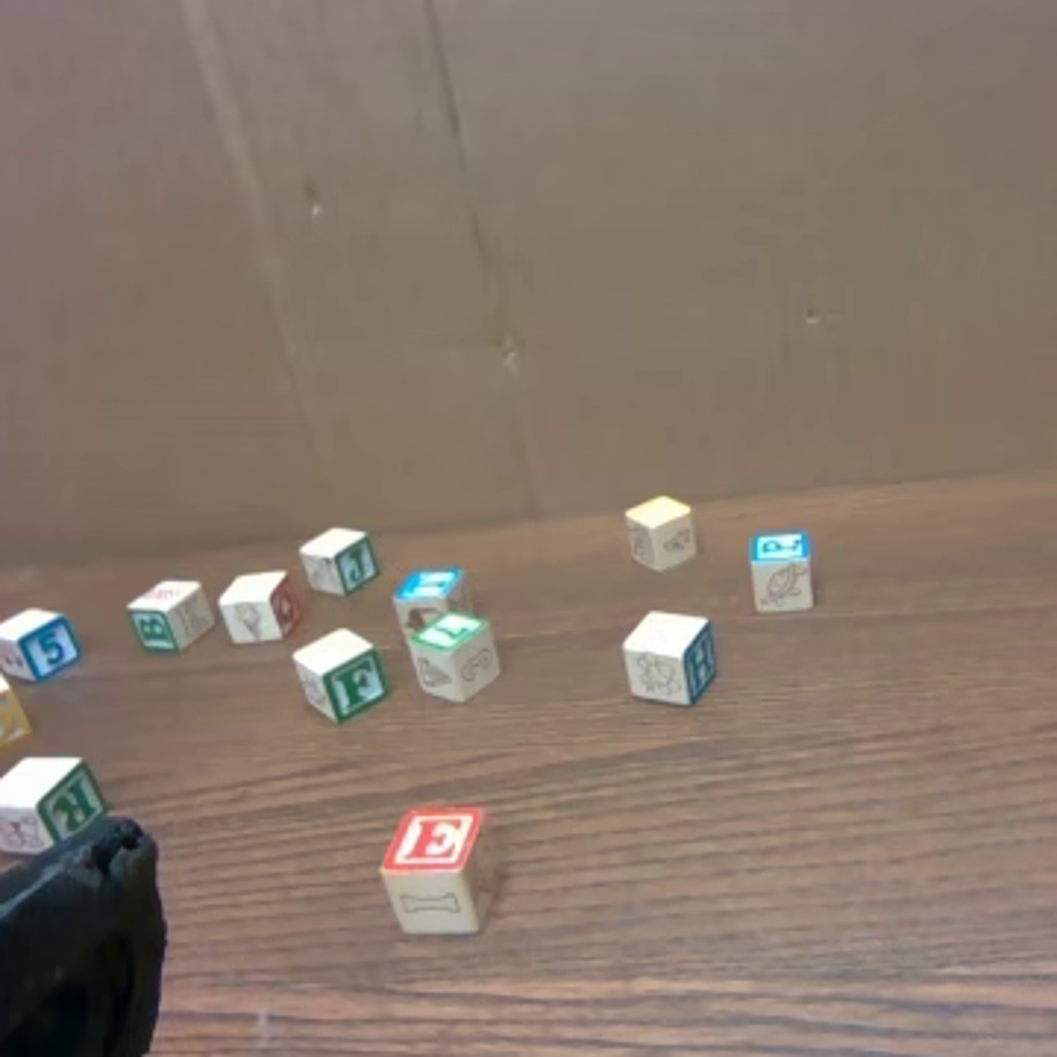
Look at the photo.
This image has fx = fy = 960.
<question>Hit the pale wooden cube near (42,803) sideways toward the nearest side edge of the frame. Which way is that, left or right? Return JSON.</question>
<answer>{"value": "left"}</answer>
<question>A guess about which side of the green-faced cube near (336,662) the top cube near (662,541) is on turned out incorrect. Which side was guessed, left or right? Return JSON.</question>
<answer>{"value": "left"}</answer>
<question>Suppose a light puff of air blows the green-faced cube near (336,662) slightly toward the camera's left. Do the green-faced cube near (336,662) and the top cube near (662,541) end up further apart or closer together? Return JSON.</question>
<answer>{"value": "further apart"}</answer>
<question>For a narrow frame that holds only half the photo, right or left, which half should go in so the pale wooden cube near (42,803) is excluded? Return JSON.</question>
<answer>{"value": "right"}</answer>
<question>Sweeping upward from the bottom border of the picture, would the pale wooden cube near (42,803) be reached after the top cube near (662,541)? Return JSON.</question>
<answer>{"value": "no"}</answer>
